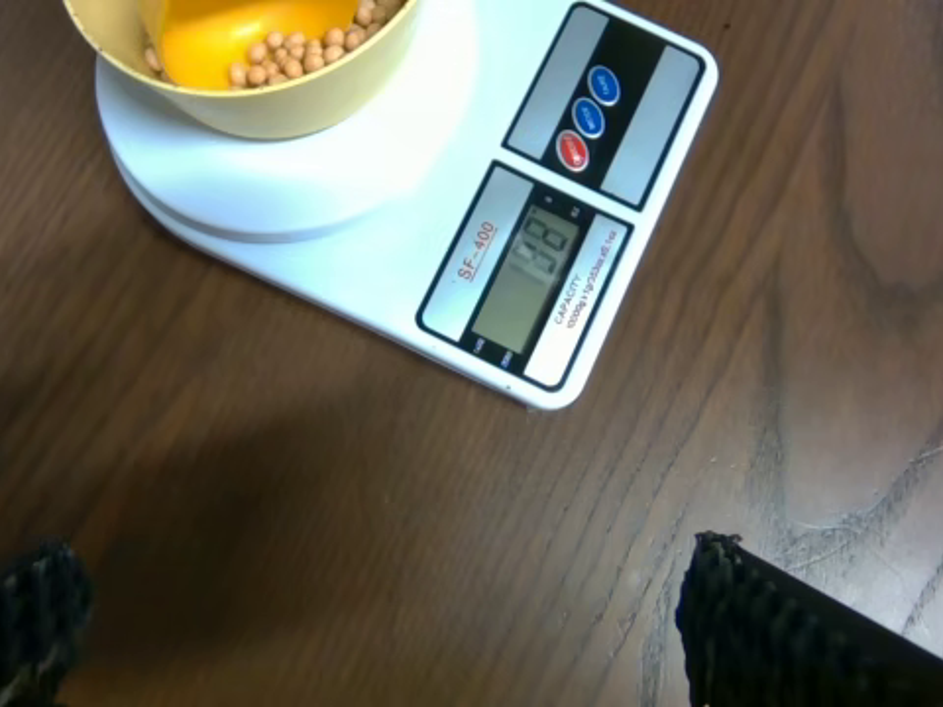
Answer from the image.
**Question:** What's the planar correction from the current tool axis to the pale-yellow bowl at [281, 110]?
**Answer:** Left by 1.3 inches; up by 2.1 inches

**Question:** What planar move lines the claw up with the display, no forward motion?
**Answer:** Right by 2.1 inches; up by 0.2 inches

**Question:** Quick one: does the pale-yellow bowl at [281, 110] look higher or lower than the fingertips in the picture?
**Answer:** Higher

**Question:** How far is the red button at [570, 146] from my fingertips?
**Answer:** Approx. 7.3 inches

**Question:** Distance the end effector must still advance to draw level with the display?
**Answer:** Approx. 5.8 inches

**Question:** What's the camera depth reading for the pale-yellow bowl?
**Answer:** Approx. 7.6 inches

